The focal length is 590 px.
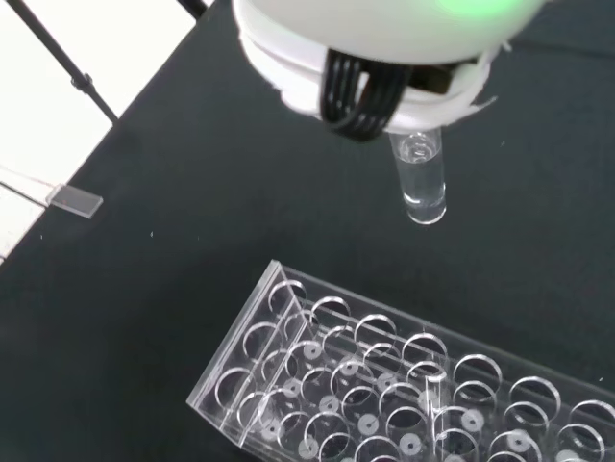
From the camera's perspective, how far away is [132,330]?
37.6cm

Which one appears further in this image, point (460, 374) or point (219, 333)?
point (219, 333)

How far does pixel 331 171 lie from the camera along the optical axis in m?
0.415

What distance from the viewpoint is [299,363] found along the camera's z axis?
13.35 inches

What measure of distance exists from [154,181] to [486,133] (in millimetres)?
243

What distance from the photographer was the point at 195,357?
0.357 metres

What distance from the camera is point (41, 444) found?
34.6cm

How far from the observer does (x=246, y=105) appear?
46.8cm

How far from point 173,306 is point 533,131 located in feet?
0.874

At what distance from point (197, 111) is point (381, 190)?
17.5cm

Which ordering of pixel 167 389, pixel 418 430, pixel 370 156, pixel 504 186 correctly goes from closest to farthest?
pixel 418 430
pixel 167 389
pixel 504 186
pixel 370 156

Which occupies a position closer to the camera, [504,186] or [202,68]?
[504,186]

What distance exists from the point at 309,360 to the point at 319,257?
0.230 feet

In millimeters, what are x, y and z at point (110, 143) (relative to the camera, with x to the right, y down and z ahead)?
(-161, -71, 474)

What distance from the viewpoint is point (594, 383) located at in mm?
305

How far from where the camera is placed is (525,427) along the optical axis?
299 mm

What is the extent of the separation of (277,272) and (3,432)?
20.3 centimetres

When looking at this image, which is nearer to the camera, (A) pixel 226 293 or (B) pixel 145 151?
(A) pixel 226 293

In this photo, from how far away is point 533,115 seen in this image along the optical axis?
0.406 m

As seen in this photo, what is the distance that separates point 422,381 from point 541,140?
186mm

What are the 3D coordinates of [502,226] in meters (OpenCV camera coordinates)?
(0.118, -0.003, 0.364)

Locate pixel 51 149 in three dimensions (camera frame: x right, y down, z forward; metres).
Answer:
(-0.289, -0.092, 0.660)

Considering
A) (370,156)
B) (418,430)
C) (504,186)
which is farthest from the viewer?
(370,156)
